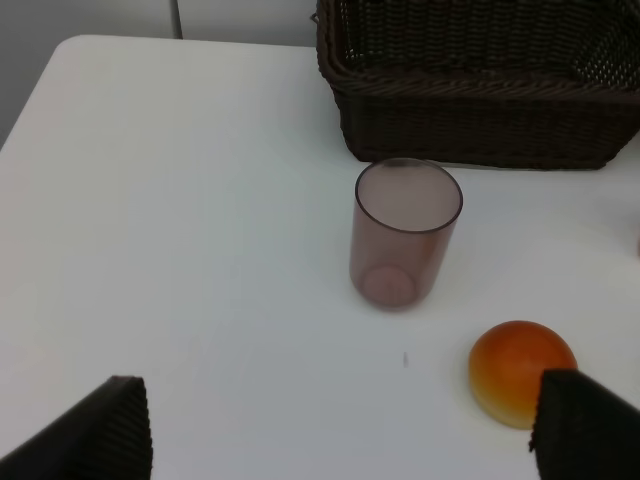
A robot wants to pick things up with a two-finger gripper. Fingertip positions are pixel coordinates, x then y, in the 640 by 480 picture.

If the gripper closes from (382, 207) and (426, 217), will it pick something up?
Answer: No

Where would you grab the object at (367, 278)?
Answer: [[338, 209], [467, 237]]

